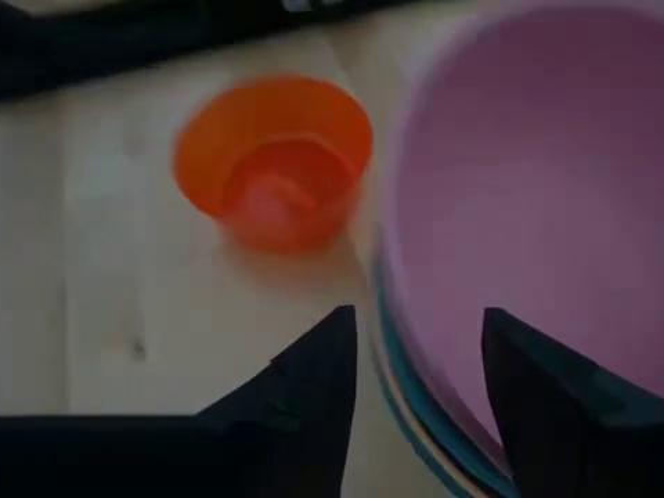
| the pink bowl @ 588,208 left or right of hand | Right |
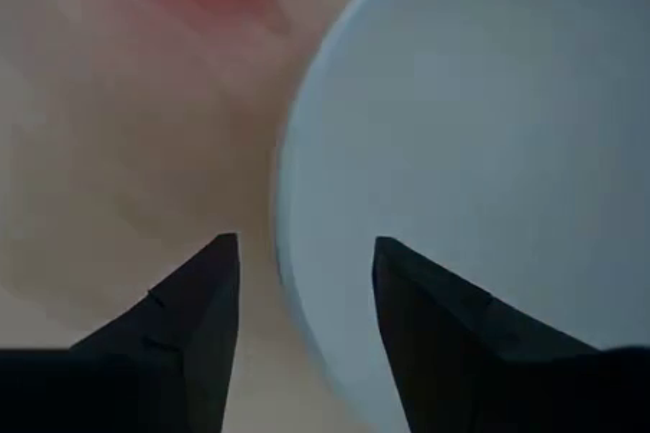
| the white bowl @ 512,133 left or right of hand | Right |
